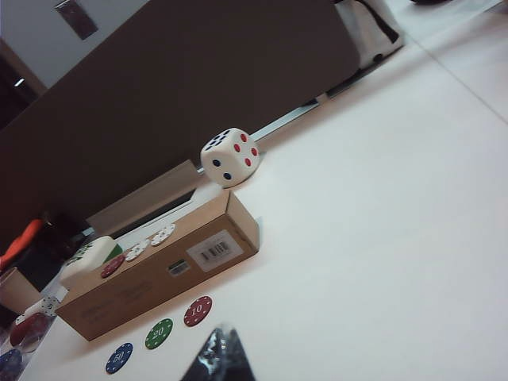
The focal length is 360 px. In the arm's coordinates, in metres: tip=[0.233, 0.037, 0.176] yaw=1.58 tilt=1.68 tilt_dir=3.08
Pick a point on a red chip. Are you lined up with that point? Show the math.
Red chip: pixel (196, 313)
Where the gripper would land, going straight down: below the picture
Gap right in the picture: about -0.177 m
Gap up in the picture: about 0.244 m
Picture right, in the arm's axes = (cos(yaw), sin(yaw)) = (cos(1.58), sin(1.58)) = (-0.009, 1.000)
Picture up, in the arm's axes = (-sin(yaw), cos(yaw)) = (-1.000, -0.009)
Move = gap right * picture right + gap up * picture up = -0.177 * (-0.009, 1.000) + 0.244 * (-1.000, -0.009) = (-0.242, -0.179) m
Goal = tip + move = (0.233, 0.037) + (-0.242, -0.179) = (-0.009, -0.142) m
Distance to move = sqrt((-0.242)^2 + (-0.179)^2) = 0.301 m
Lined up (within 0.02 m)? 0.301 >= 0.02, so no
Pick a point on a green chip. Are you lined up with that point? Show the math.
Green chip: pixel (161, 329)
Where the gripper would land, going straight down: below the picture
Gap right in the picture: about -0.230 m
Gap up in the picture: about 0.247 m
Picture right, in the arm's axes = (cos(yaw), sin(yaw)) = (cos(1.58), sin(1.58)) = (-0.009, 1.000)
Picture up, in the arm's axes = (-sin(yaw), cos(yaw)) = (-1.000, -0.009)
Move = gap right * picture right + gap up * picture up = -0.230 * (-0.009, 1.000) + 0.247 * (-1.000, -0.009) = (-0.245, -0.232) m
Goal = tip + move = (0.233, 0.037) + (-0.245, -0.232) = (-0.012, -0.195) m
Distance to move = sqrt((-0.245)^2 + (-0.232)^2) = 0.337 m
Lined up (within 0.02 m)? 0.337 >= 0.02, so no
